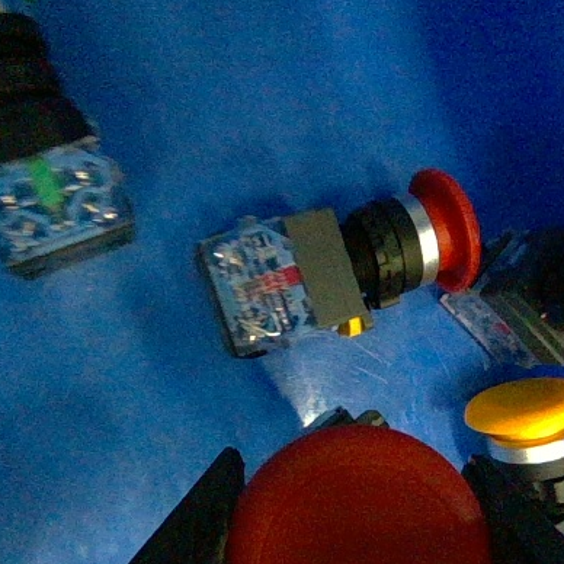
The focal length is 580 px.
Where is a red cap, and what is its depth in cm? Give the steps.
Pixel: (361, 563)
Edge pixels: (227, 554), (489, 554)
Size in the image = 489 - 227 = 262 px
Actual size ≈ 3.6 cm
Distance from the camera = focal length · actual size / size in the image = 580 · 3.6 / 262 = 8.0 cm
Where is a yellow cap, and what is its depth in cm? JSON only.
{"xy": [528, 413], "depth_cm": 16.8}
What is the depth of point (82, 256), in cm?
15.6
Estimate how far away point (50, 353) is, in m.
0.161
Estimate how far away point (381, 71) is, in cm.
19.2
